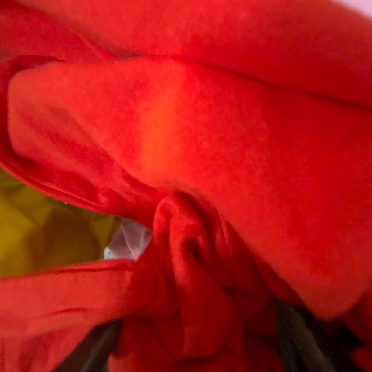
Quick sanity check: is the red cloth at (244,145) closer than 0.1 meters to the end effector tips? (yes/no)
yes
